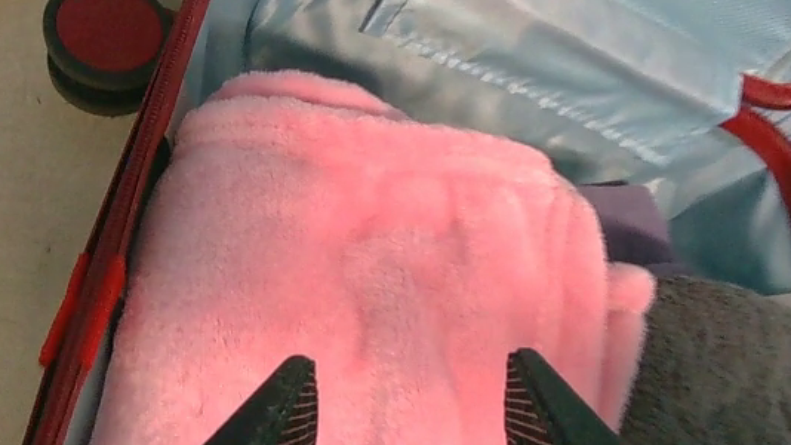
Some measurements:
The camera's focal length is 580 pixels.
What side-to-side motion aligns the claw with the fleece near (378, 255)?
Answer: 0.012 meters to the left
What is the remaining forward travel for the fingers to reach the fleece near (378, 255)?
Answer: 0.098 meters
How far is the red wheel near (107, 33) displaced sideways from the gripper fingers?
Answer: 0.142 meters to the left
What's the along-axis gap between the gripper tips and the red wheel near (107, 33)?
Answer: 0.199 meters
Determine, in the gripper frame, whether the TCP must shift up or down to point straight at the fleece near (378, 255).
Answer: down
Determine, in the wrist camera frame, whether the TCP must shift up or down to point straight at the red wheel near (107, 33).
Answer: up
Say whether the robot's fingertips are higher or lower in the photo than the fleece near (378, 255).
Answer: lower
